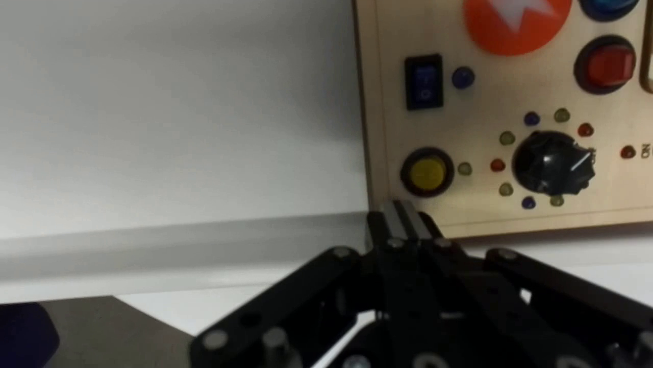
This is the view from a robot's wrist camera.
Input: In a horizontally mirrored copy of this shot, the black knob sits on which side of the dark rocker switch, left or right?
A) right
B) left
Output: B)
Input: Taking x as the pixel column, increasing rightward, which object would argmin over x return: the dark rocker switch or the black knob?
A) the black knob
B) the dark rocker switch
Output: B)
Input: Swinging the camera right or left: which one points it more at the pale wooden board seen at column 480, row 204?
A) left
B) right
Output: B)
